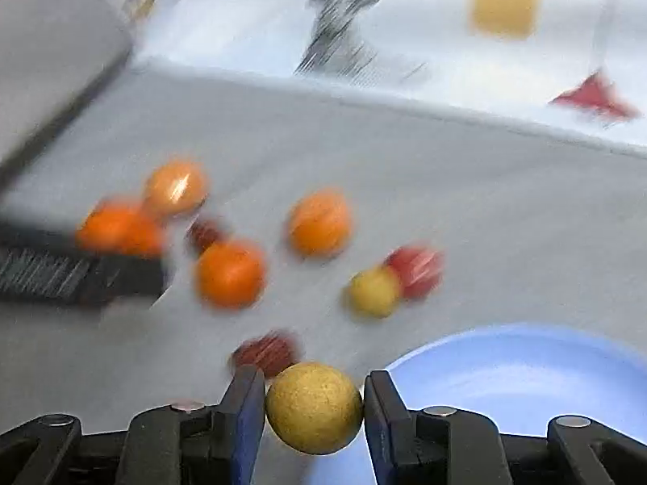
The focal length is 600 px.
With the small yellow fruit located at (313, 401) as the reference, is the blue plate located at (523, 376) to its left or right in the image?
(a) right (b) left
a
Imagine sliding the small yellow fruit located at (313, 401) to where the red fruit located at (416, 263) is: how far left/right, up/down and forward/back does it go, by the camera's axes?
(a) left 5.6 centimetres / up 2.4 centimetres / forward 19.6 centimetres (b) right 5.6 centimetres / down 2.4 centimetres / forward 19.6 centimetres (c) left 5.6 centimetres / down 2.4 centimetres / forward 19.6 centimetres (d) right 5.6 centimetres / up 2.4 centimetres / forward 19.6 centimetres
d
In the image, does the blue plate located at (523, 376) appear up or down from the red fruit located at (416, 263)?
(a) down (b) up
a
